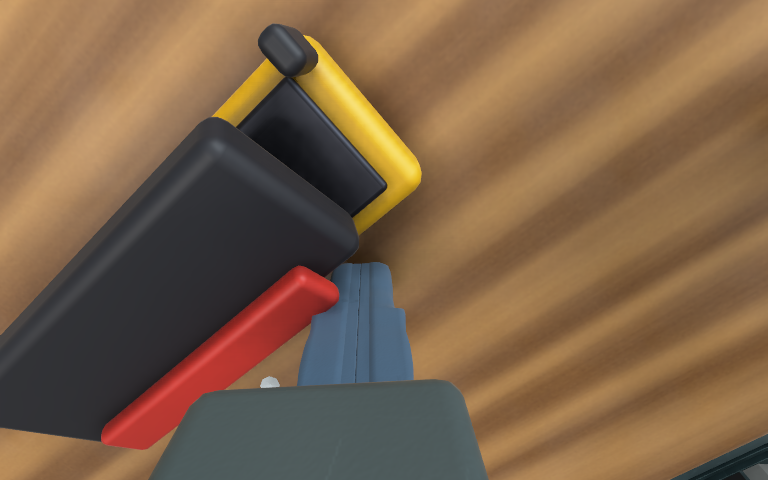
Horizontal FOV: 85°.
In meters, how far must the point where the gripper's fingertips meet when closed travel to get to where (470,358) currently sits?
0.063

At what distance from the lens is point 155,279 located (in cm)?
11.2

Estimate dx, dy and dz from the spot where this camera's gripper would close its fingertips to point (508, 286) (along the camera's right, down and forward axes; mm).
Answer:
(60, 2, 5)

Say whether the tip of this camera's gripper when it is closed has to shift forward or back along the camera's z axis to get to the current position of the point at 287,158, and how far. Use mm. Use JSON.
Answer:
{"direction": "back", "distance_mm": 41}

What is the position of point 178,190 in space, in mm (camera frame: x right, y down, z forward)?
(-47, -11, 97)

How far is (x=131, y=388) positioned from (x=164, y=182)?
0.082 metres

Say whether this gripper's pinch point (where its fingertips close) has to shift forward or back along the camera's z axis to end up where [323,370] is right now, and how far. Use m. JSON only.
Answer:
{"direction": "back", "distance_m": 0.066}

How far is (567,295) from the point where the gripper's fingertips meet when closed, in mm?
85

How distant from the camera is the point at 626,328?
0.180m

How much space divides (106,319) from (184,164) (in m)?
0.055

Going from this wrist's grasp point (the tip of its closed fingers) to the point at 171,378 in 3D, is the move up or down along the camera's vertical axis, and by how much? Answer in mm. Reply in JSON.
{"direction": "down", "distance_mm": 27}

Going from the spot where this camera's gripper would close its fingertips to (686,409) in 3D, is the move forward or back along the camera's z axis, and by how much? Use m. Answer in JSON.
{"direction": "forward", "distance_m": 0.030}

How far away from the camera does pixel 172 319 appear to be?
0.406ft

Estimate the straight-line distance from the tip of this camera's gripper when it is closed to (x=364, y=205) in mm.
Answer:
45

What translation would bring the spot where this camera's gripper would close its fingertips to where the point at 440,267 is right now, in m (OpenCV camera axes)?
(0.031, -0.006, 0.002)

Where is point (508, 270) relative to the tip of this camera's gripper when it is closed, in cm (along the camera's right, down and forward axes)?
(5.9, -0.4, 0.2)

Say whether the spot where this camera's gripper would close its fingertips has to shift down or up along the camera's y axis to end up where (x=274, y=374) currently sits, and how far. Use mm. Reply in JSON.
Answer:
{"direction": "down", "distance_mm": 45}

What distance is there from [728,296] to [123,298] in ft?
0.721

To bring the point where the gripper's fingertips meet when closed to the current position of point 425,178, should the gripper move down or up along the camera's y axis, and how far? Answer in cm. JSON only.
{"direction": "up", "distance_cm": 3.9}

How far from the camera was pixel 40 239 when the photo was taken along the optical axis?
0.552 feet
